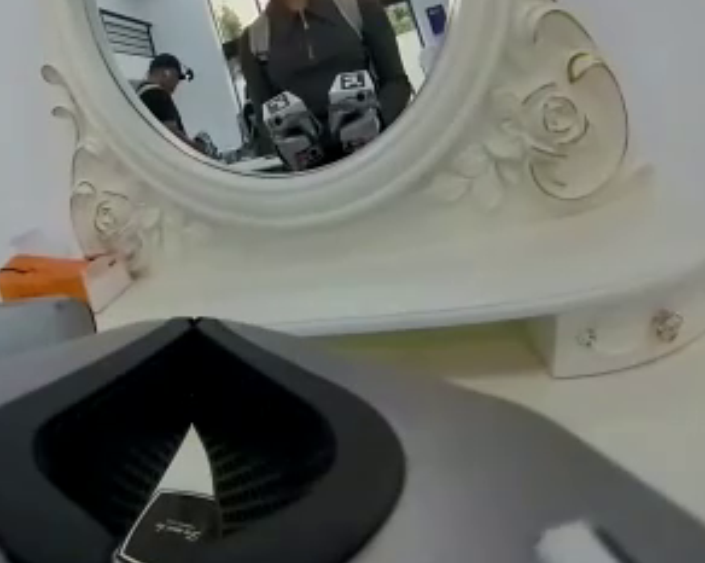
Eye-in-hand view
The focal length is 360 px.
Q1. How far apart, point to point, are the surface at (498, 3) and the surface at (30, 172), in mm? Return JSON.
A1. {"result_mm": 696}

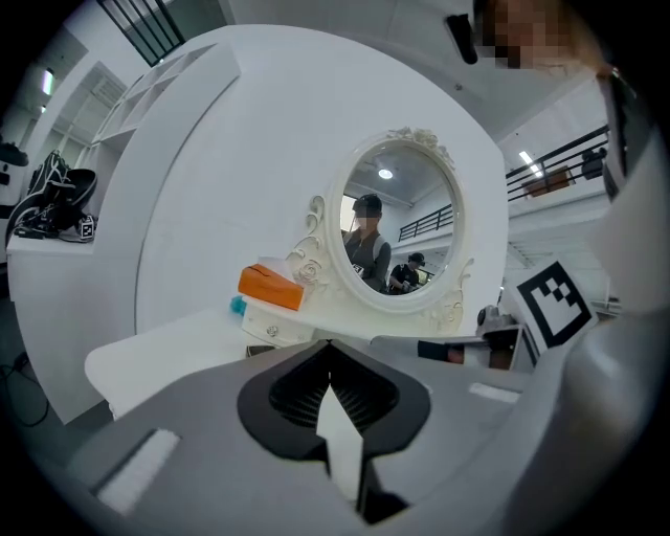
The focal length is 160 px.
Q2. How far apart, point to point, are the surface at (328, 306) and the surface at (214, 266), in mm? Return JSON.
A2. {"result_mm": 417}

